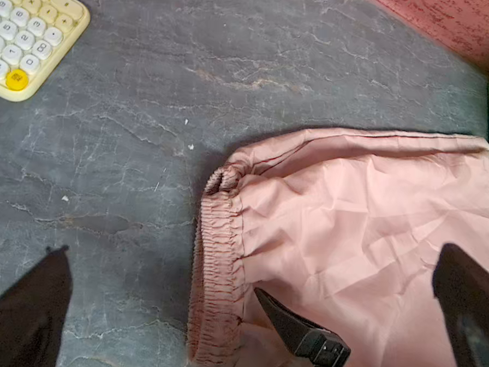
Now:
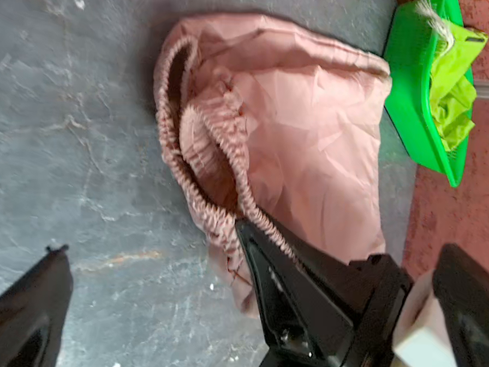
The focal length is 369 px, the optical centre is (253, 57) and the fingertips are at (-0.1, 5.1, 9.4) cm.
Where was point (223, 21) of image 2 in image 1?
[271, 142]
